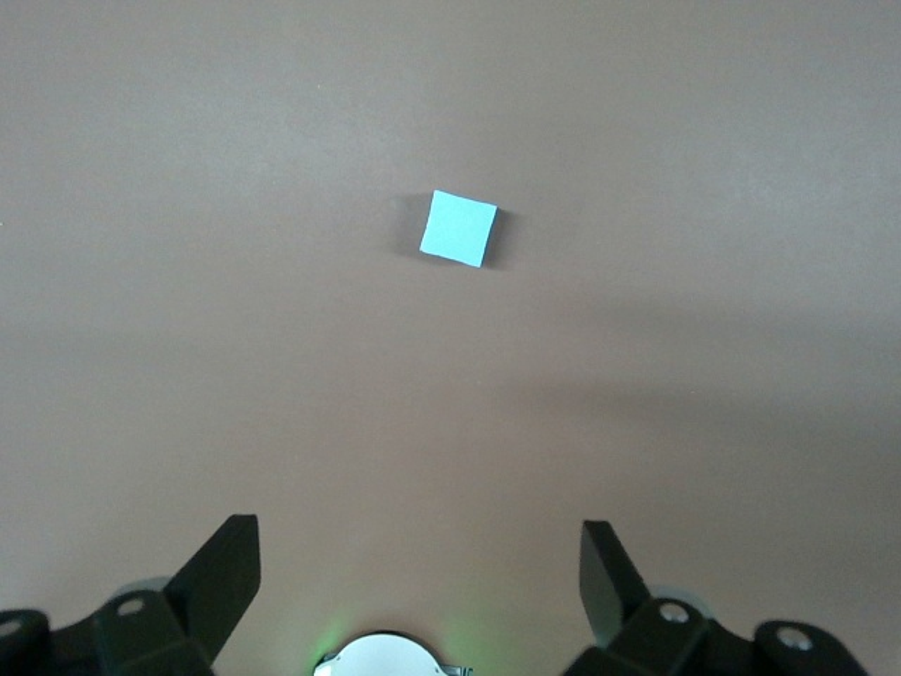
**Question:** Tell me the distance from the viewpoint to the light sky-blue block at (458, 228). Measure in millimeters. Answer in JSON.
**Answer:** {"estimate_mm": 509}

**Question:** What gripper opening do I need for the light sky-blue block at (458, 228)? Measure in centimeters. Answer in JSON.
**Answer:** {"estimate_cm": 5.8}

